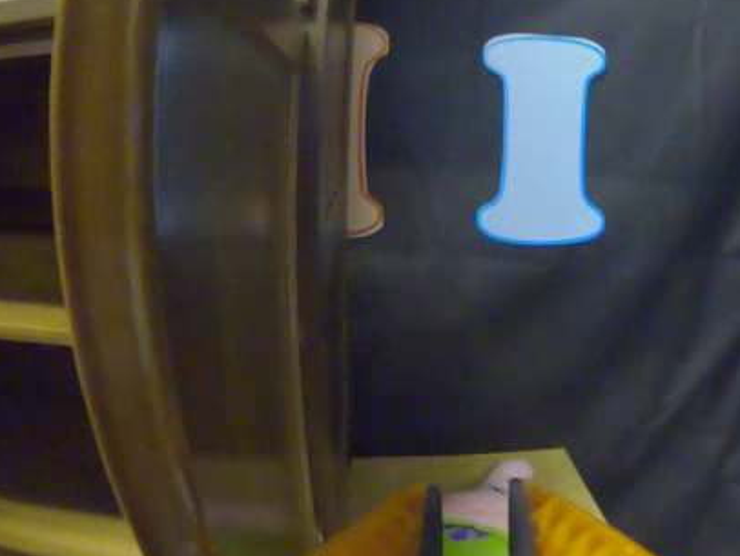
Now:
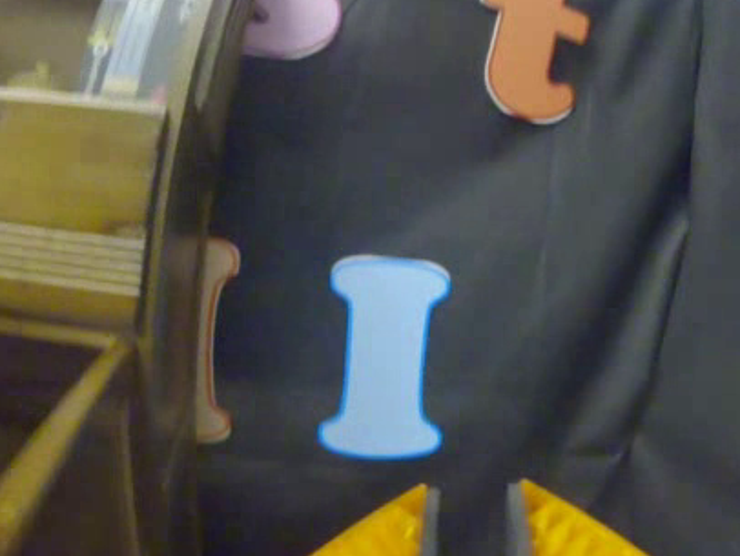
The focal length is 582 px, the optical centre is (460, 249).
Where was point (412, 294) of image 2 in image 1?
[568, 70]
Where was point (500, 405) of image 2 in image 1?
[662, 191]
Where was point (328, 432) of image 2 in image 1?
[487, 217]
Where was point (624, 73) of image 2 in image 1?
out of view
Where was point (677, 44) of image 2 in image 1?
out of view
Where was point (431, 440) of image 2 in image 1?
[594, 224]
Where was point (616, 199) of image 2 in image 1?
out of view
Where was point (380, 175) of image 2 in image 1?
out of view
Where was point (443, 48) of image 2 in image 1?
out of view
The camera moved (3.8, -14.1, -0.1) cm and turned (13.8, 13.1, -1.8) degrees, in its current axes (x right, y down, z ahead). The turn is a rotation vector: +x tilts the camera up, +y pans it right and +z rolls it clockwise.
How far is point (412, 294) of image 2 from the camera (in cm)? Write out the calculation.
Same point in image 1: (568, 70)
Lens distortion: too large to triangulate
Estimated depth ≈ 76.1 cm
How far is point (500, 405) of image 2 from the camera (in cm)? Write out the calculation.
Same point in image 1: (662, 191)
Lens distortion: too large to triangulate
Estimated depth ≈ 80.2 cm
